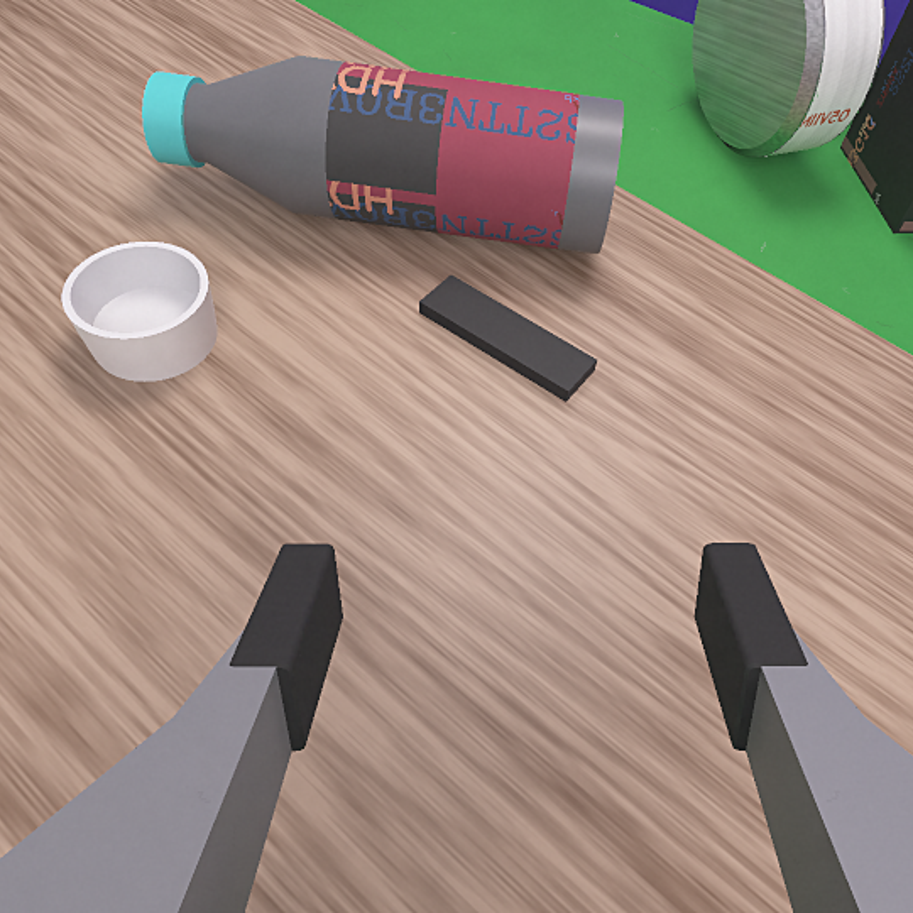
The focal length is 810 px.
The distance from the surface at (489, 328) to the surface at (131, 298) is 117 millimetres.
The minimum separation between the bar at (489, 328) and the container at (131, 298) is 66 millimetres.
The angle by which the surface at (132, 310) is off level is 0 degrees.
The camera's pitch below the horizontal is 55 degrees.
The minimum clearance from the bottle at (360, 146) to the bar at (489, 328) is 16 millimetres.
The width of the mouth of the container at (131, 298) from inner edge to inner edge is 37 millimetres.
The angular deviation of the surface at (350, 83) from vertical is 81 degrees.
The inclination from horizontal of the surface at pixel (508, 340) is 0 degrees.
